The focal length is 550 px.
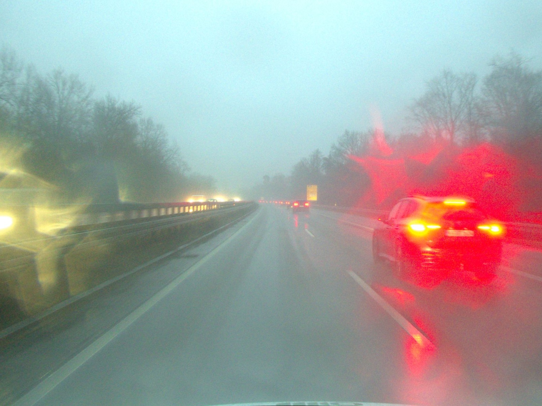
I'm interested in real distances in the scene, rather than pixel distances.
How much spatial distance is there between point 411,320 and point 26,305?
4.97 metres

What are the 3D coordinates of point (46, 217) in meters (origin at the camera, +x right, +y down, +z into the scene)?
(-3.93, 0.25, 9.74)

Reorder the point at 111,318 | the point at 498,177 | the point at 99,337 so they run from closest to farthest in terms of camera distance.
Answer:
the point at 99,337, the point at 111,318, the point at 498,177

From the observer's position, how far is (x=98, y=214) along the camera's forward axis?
12.3 meters

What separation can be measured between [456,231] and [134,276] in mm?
6076

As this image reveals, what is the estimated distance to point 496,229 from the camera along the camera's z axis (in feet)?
29.0

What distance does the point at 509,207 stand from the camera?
8.77 m

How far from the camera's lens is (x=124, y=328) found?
6.52m

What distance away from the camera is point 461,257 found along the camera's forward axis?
8.81m

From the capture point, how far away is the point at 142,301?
8.27 meters

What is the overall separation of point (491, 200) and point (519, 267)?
1127mm

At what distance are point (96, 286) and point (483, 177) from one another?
6.44 metres

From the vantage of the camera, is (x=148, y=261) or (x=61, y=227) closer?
(x=61, y=227)

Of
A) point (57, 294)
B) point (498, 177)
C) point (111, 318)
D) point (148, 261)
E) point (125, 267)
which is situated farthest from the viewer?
point (148, 261)

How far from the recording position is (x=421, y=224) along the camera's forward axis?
8952 millimetres

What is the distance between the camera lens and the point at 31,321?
659 centimetres

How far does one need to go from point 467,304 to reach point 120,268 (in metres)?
6.47

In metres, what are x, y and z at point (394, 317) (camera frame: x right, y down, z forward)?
(1.65, 1.46, 7.25)

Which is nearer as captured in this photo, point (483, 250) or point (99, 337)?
point (99, 337)

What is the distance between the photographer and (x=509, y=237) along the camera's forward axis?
8.80 metres

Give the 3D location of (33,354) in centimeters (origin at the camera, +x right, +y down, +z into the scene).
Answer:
(-240, 146, 563)

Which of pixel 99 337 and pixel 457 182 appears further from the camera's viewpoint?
pixel 457 182

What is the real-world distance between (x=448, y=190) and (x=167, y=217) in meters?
13.3
